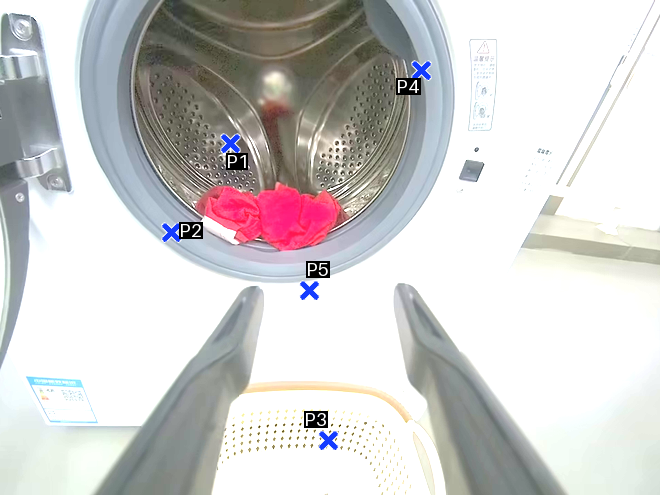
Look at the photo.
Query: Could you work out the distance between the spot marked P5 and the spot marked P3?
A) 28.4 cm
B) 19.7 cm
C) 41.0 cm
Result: A) 28.4 cm
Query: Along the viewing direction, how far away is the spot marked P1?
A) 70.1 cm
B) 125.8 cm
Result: A) 70.1 cm
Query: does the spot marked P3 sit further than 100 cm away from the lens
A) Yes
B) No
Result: B) No
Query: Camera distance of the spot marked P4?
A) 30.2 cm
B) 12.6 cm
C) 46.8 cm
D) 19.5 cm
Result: A) 30.2 cm
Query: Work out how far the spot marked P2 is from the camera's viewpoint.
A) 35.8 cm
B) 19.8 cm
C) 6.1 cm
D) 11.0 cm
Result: A) 35.8 cm
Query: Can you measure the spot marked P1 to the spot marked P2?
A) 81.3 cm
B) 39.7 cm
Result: B) 39.7 cm
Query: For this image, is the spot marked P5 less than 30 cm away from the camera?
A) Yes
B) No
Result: B) No
